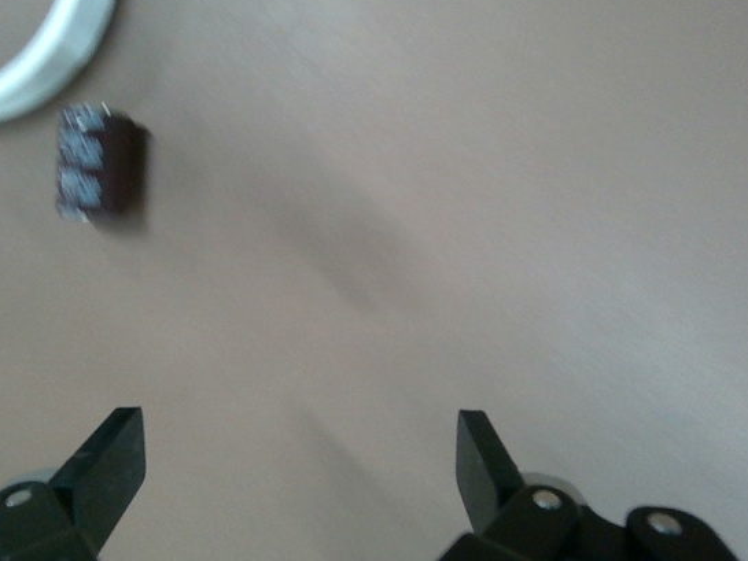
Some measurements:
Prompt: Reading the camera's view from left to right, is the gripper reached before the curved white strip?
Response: no

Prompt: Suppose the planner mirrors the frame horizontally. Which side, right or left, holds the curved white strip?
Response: right

